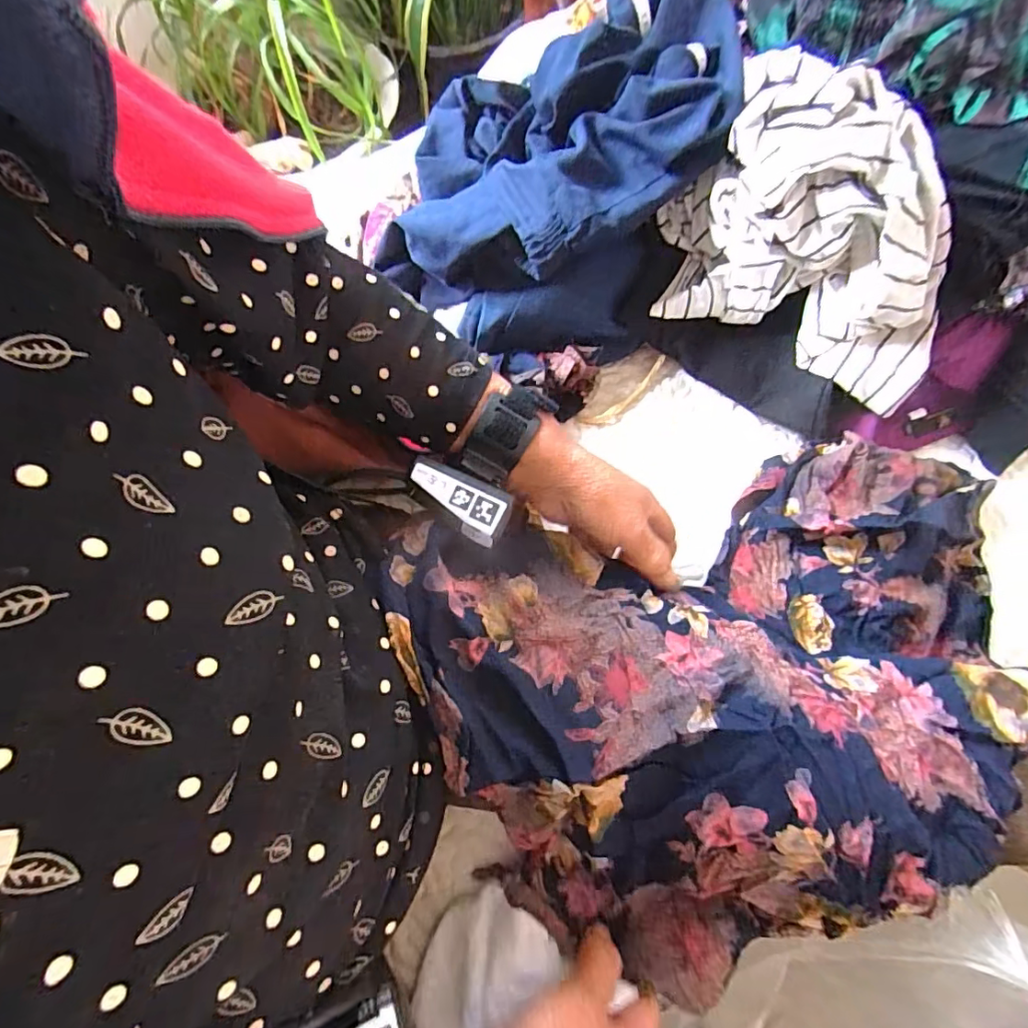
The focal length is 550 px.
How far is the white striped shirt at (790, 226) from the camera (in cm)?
41.3
